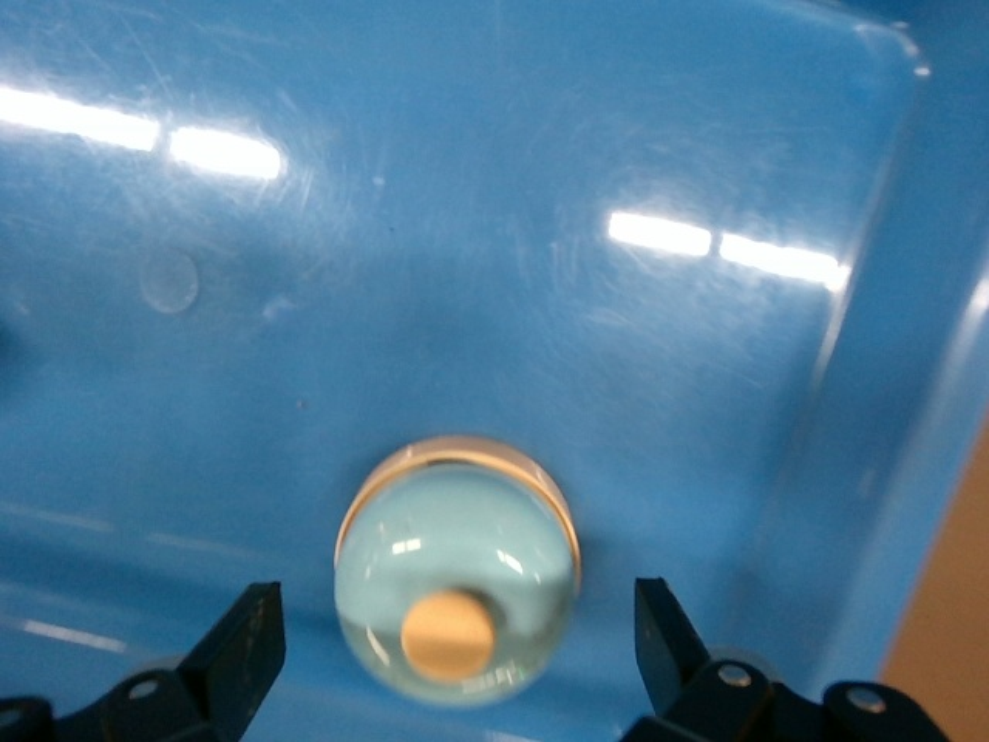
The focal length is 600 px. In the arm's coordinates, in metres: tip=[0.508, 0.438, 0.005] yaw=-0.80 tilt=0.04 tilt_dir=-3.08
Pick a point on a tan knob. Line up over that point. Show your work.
Tan knob: pixel (448, 629)
Spot straight below the gripper: (458, 591)
Error right in the picture: about 0.001 m
Error up in the picture: about 0.012 m (as if seen from straight overhead; perspective puts the point's pixel below the landing spot)
Picture right, in the arm's axes = (cos(yaw), sin(yaw)) = (cos(-0.80), sin(-0.80)) = (0.697, -0.717)
Picture up, in the arm's axes = (-sin(yaw), cos(yaw)) = (0.717, 0.697)
Move = error right * picture right + error up * picture up = 0.001 * (0.697, -0.717) + 0.012 * (0.717, 0.697) = (0.009, 0.008) m
New position = tip + move = (0.508, 0.438) + (0.009, 0.008) = (0.517, 0.446) m
Distance to move = sqrt(0.009^2 + 0.008^2) = 0.012 m
Lined up to begin with (within 0.02 m)? 0.012 < 0.02, so yes
